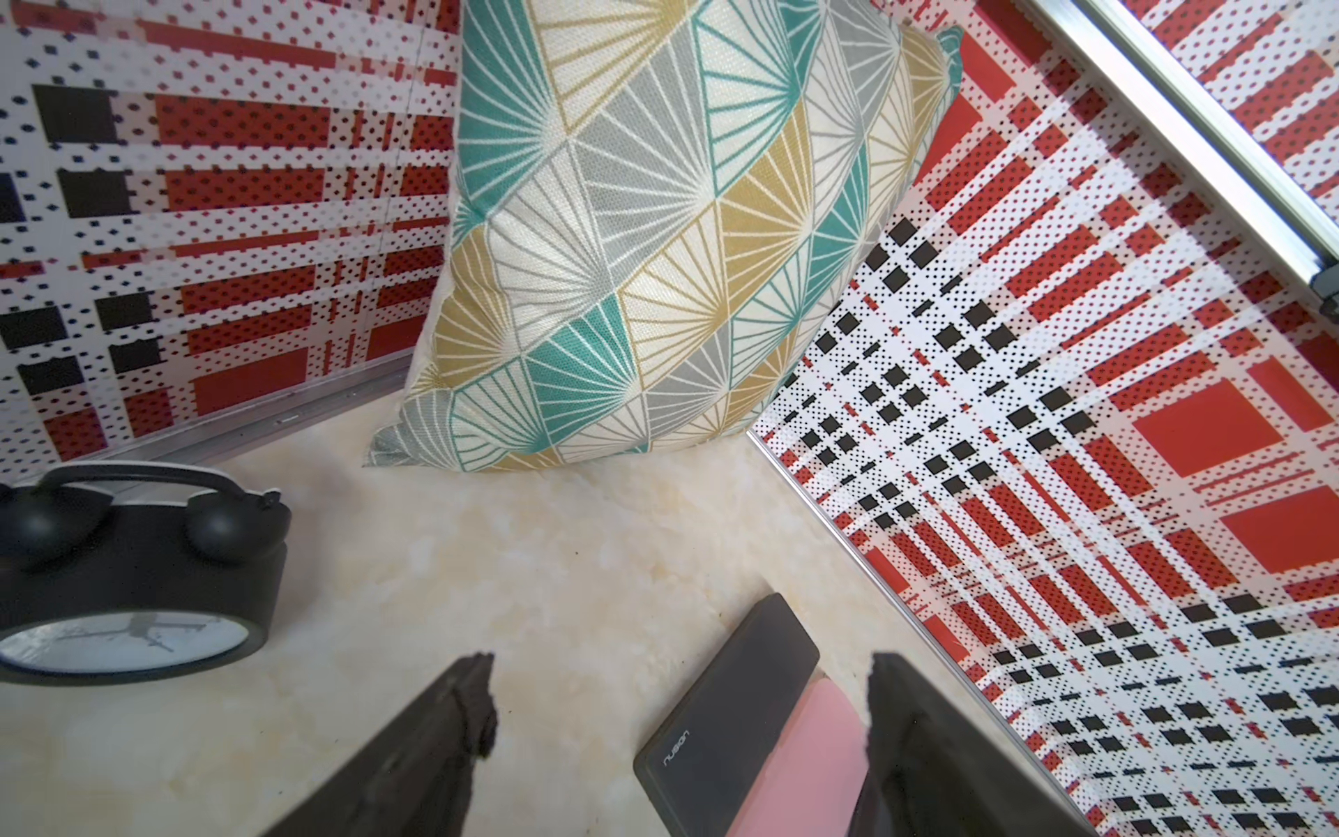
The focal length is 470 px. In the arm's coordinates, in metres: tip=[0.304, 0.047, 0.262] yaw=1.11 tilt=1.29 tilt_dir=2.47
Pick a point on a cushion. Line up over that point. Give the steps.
Cushion: at (690, 149)
Spot straight below the gripper: (401, 806)
Error right in the image: about -0.003 m
Error up in the image: about 0.224 m
Image right, in the arm's axes = (cos(yaw), sin(yaw)) = (cos(1.11), sin(1.11)) = (0.445, 0.896)
Image up, in the arm's axes = (-sin(yaw), cos(yaw)) = (-0.896, 0.445)
Move = error right * image right + error up * image up = -0.003 * (0.445, 0.896) + 0.224 * (-0.896, 0.445) = (-0.202, 0.097) m
New position = tip + move = (0.304, 0.047) + (-0.202, 0.097) = (0.102, 0.144) m
Length of the move = sqrt((-0.202)^2 + 0.097^2) = 0.224 m
Lined up before moving (within 0.02 m)? 0.224 >= 0.02, so no
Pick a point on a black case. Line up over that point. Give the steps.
Black case: at (699, 762)
Spot straight below the gripper: (401, 806)
Error right in the image: about 0.174 m
Error up in the image: about 0.028 m
Image right, in the arm's axes = (cos(yaw), sin(yaw)) = (cos(1.11), sin(1.11)) = (0.445, 0.896)
Image up, in the arm's axes = (-sin(yaw), cos(yaw)) = (-0.896, 0.445)
Move = error right * image right + error up * image up = 0.174 * (0.445, 0.896) + 0.028 * (-0.896, 0.445) = (0.052, 0.168) m
New position = tip + move = (0.304, 0.047) + (0.052, 0.168) = (0.356, 0.215) m
Length of the move = sqrt(0.052^2 + 0.168^2) = 0.176 m
Lined up before moving (within 0.02 m)? 0.176 >= 0.02, so no
